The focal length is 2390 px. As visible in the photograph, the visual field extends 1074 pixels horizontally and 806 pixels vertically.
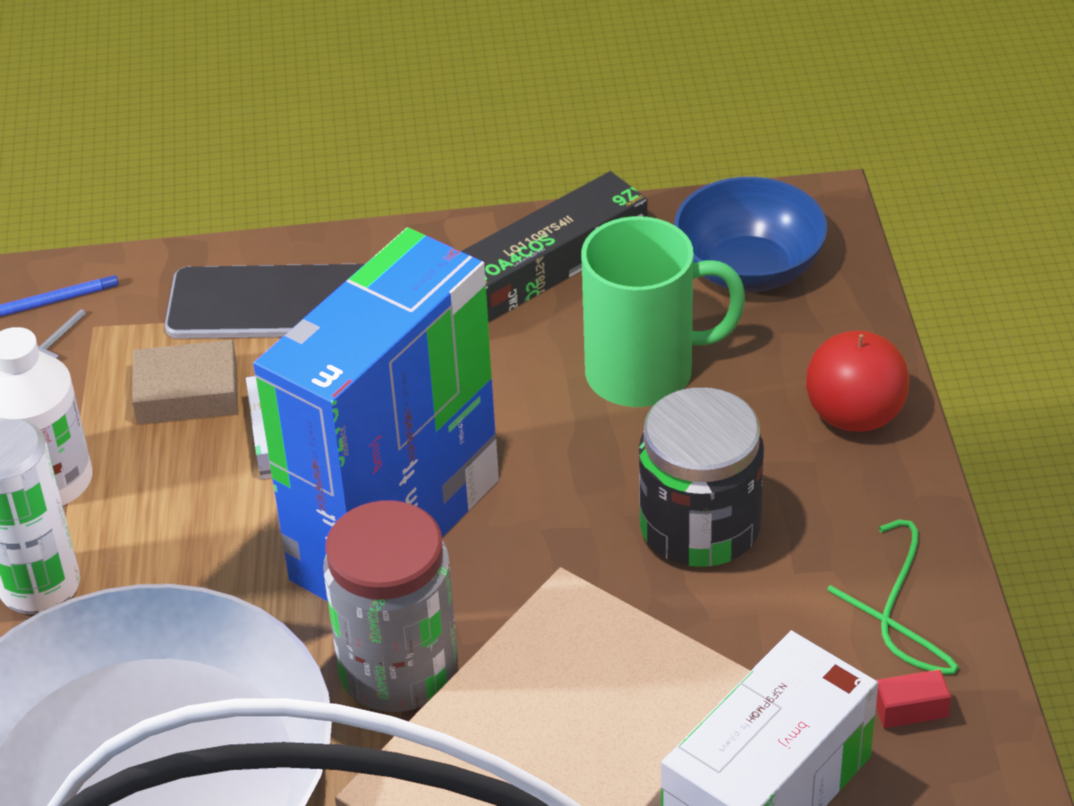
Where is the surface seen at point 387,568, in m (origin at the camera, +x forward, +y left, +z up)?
(1.409, 0.088, -0.097)

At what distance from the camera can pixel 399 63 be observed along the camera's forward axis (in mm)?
3258

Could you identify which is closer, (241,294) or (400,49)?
(241,294)

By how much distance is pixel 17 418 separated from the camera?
1.559m

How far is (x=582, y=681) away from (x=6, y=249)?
1731 millimetres

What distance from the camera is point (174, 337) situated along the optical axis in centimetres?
173.4

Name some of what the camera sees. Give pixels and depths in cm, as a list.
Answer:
- jar (701, 476): 150.0 cm

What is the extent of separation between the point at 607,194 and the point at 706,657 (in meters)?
0.438

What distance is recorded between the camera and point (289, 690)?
1474mm

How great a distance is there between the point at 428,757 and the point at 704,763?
6.87 inches

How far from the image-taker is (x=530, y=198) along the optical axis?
3.043 meters

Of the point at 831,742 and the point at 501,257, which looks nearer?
the point at 831,742

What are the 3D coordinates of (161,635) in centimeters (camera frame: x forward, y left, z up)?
(151.4, 23.7, -14.7)

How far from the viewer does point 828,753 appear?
1.385 metres

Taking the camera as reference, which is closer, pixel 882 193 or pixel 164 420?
pixel 164 420

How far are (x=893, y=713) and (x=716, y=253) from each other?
0.447 meters

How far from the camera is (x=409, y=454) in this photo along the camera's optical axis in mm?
1505

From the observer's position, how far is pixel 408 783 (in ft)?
4.643
